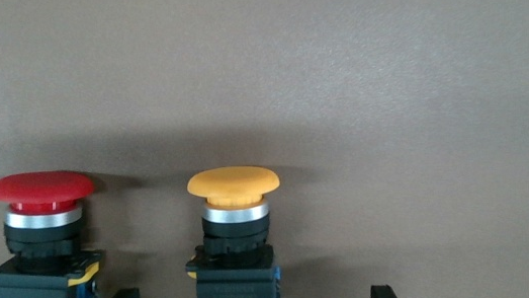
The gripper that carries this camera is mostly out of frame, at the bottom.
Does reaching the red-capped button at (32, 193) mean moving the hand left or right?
Left.
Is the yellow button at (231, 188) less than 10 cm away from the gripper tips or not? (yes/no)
Yes.
